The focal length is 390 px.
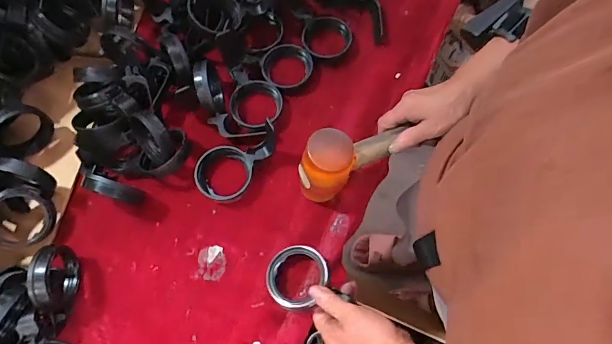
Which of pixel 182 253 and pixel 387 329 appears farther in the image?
pixel 182 253

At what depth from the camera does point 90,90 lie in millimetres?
508

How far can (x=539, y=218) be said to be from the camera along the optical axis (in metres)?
0.23

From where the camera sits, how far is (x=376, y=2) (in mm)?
582

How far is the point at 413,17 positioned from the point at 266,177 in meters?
0.34

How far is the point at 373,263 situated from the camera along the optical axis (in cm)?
114.6

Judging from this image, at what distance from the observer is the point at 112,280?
18.52 inches

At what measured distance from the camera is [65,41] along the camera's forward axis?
0.53 metres

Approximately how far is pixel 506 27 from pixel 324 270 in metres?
0.33

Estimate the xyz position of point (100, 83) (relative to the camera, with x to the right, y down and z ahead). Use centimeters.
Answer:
(-26.7, -11.5, 50.7)

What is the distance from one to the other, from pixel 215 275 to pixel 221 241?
41 millimetres

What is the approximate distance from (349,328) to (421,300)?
2.490 ft

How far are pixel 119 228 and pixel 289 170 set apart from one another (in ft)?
0.74

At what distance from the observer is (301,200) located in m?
0.50

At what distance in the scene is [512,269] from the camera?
24.6 centimetres

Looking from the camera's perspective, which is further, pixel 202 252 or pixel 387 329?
pixel 202 252

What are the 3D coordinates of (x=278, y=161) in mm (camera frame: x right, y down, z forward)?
(-36, -13, 508)

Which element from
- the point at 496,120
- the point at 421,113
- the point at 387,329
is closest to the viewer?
the point at 496,120

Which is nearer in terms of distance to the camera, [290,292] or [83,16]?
[290,292]

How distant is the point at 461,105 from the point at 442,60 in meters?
0.64

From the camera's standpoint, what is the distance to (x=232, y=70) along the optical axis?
0.54m

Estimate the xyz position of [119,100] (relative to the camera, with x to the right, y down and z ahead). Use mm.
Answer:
(-240, -92, 502)

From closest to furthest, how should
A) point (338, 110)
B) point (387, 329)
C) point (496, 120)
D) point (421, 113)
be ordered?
point (496, 120) → point (387, 329) → point (421, 113) → point (338, 110)
